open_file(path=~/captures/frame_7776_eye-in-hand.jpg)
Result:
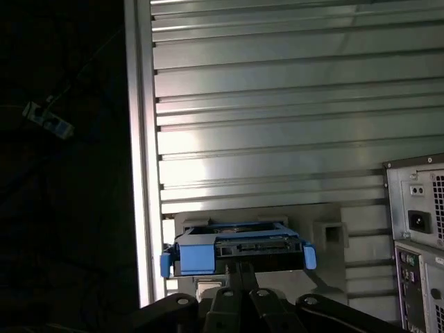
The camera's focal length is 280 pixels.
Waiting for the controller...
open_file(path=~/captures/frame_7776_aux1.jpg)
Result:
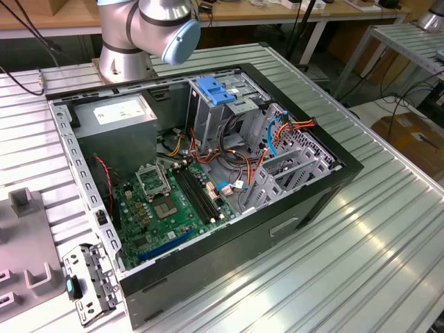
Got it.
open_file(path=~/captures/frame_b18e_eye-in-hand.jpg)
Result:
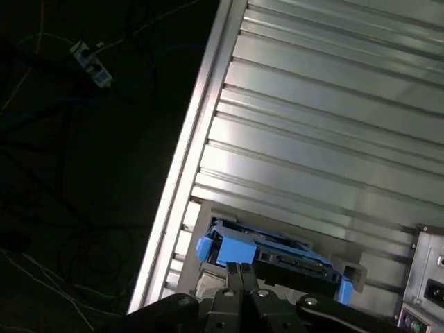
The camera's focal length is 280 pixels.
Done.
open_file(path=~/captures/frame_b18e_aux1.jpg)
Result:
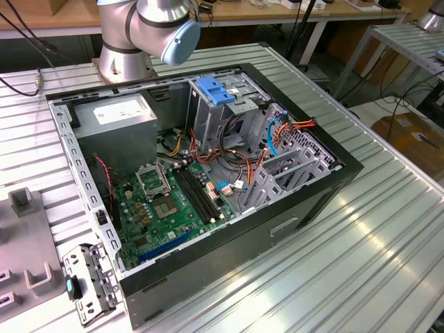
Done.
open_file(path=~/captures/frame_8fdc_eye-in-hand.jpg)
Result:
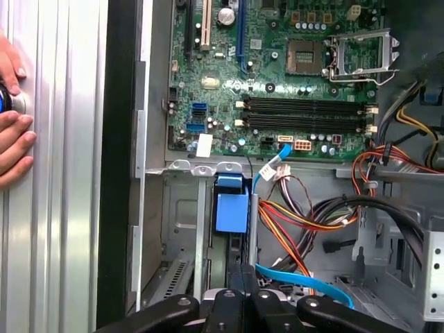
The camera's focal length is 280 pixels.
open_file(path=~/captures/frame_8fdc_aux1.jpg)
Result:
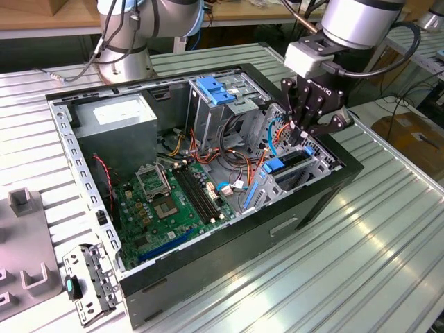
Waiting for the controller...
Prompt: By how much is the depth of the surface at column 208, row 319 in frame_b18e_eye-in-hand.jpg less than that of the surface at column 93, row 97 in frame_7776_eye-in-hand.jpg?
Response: 45.1 in

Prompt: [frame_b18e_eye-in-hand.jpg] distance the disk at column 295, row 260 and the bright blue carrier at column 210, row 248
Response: 2.6 in

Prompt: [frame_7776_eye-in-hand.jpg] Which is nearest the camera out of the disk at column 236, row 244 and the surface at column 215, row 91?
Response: the disk at column 236, row 244

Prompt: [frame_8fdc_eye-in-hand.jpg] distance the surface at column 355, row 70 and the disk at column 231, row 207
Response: 9.7 in

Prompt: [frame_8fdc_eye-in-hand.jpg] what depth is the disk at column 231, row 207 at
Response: 7.5 in

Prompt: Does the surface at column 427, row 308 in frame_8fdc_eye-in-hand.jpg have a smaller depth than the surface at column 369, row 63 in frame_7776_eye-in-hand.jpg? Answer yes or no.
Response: yes

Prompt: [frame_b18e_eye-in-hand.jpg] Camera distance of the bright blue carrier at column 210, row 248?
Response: 8.2 in

